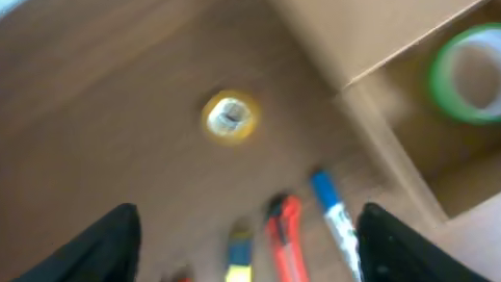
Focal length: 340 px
Viewed in portrait after a clockwise quarter-turn, does the green roll at [491, 73] lie toward the bottom or top?
Answer: Bottom.
Of the yellow roll at [230, 116] and the green roll at [491, 73], how many sit further left in the photo than the green roll at [491, 73]: none or one?
Answer: One.
